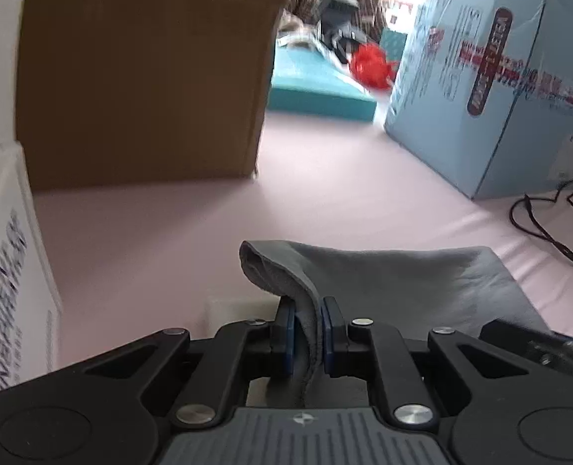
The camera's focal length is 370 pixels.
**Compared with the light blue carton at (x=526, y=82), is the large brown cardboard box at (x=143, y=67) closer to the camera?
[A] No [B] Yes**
B

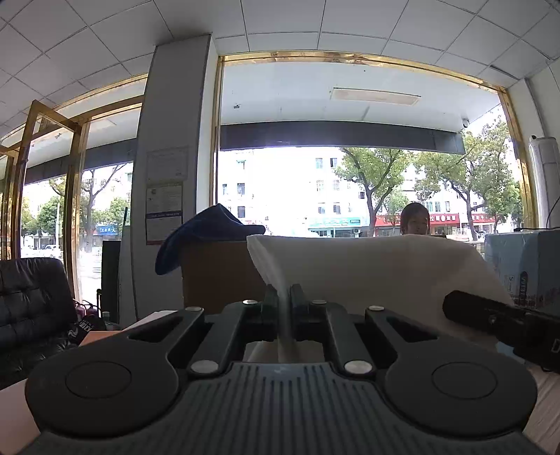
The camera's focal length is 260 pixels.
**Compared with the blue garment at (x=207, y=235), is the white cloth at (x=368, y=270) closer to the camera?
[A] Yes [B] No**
A

